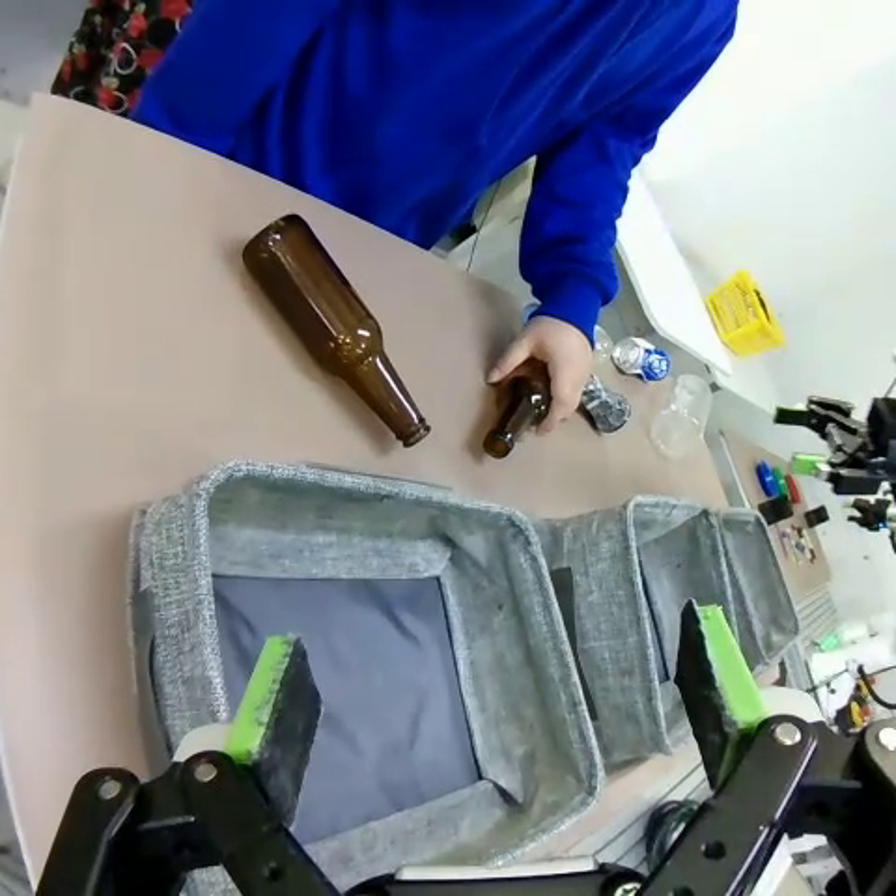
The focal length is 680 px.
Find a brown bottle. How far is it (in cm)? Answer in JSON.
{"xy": [286, 260], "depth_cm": 45.5}
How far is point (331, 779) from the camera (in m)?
0.359
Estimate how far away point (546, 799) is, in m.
0.436
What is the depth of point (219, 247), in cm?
46.5
